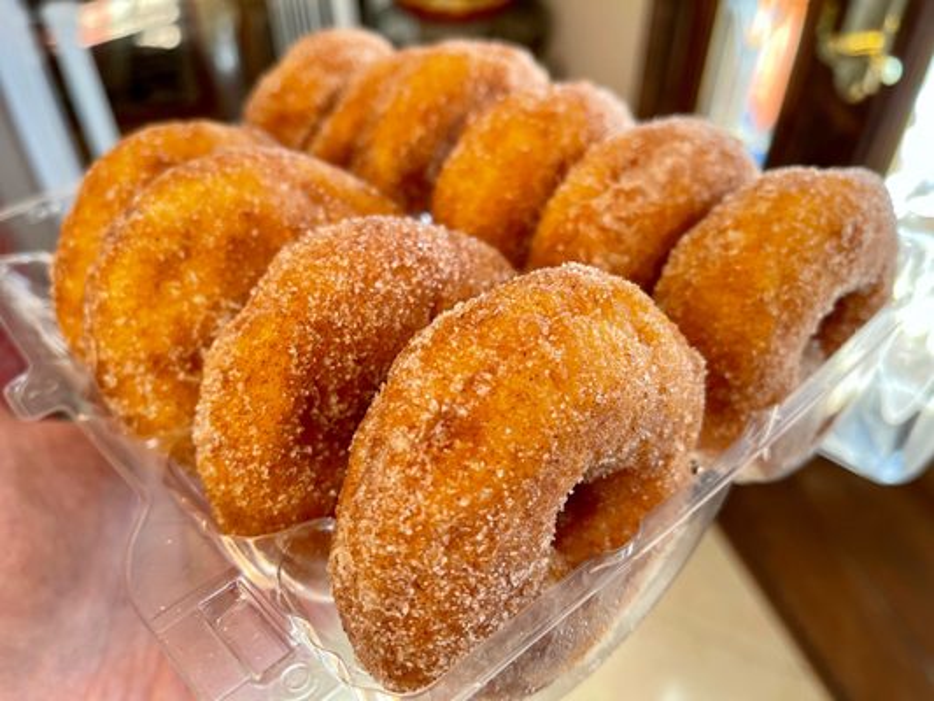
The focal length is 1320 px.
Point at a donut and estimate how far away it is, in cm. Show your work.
Pixel: (503, 461)
Opposite edges: (353, 644), (647, 297)
Size in pixels = √((647 - 353)² + (644 - 297)²) = 455 px
True size ≈ 7.8 cm
Depth = focal length · true size / size in pixels = 1320 · 7.8 / 455 = 22.6 cm
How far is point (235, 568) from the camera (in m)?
0.262
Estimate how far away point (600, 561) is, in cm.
25.1
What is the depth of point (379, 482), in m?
0.223
